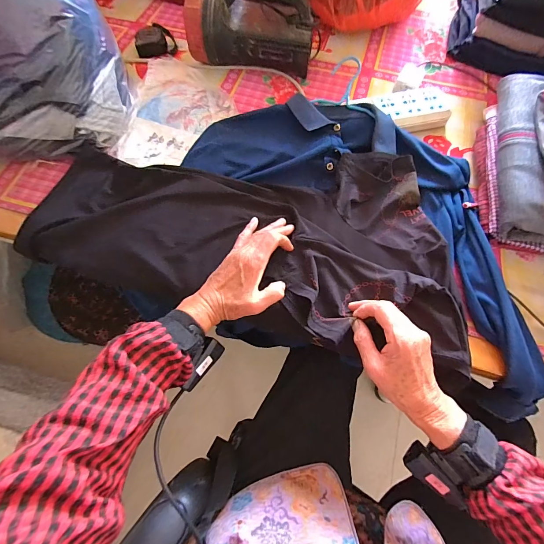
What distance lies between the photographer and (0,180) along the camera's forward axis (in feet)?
1.774

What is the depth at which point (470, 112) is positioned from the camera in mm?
569

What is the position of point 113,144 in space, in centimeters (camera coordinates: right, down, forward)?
(-27.2, -22.3, 55.5)

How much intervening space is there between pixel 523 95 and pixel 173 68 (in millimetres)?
627

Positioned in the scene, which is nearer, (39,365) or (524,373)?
(524,373)

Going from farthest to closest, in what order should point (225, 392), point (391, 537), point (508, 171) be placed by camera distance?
point (225, 392), point (508, 171), point (391, 537)

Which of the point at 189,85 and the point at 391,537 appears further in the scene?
the point at 189,85

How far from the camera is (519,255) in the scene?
0.459 metres

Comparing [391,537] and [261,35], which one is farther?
[261,35]

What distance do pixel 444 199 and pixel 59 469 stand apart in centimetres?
56.5

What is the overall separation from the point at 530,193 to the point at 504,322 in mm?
177

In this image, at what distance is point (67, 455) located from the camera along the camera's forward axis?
26.8 centimetres

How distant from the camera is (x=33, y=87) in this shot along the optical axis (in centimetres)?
45.1

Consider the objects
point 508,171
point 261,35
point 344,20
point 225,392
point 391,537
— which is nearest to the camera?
point 391,537

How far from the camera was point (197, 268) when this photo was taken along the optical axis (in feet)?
1.527

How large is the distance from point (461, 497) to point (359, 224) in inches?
14.04

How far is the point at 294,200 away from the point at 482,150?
332 millimetres

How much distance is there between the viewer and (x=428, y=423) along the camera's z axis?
33.8 cm

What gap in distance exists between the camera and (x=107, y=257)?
47.4 cm

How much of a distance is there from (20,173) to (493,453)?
0.767 metres

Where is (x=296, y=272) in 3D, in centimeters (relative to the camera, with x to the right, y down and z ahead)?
(3.7, -0.1, 45.3)

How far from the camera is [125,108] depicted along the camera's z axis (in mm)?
555

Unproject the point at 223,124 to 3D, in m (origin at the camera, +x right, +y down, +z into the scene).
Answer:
(-0.084, -0.268, 0.561)
